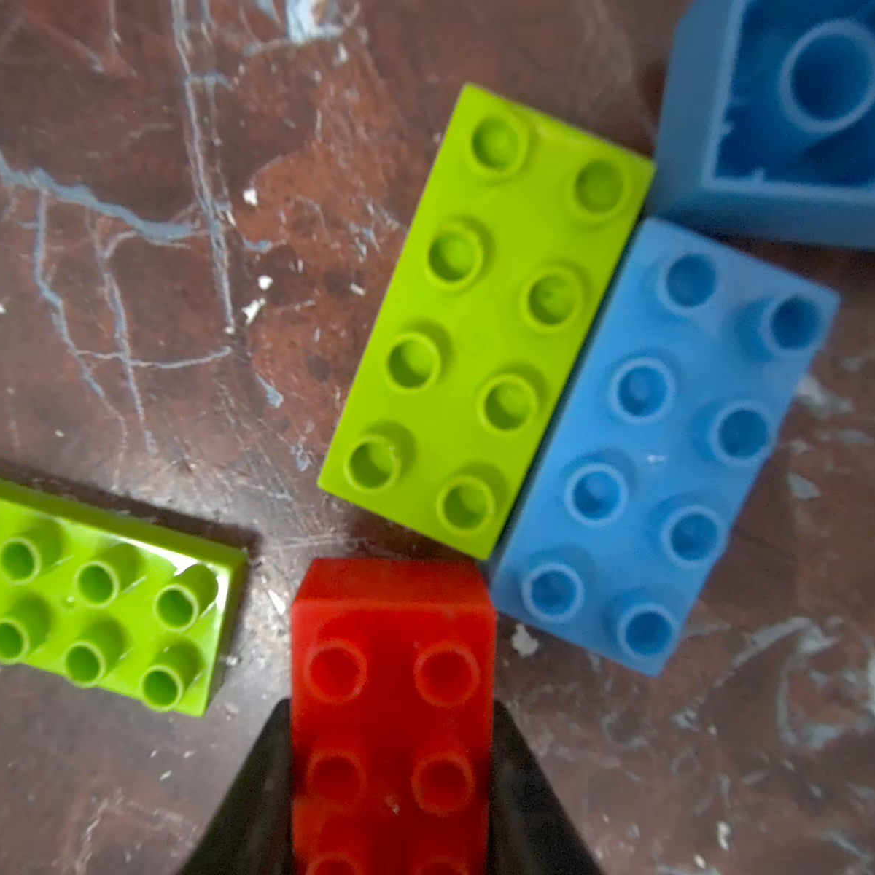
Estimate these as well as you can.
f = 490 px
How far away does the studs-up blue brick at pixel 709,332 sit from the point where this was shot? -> 3.0 inches.
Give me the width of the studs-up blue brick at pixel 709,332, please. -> 1.3 inches.
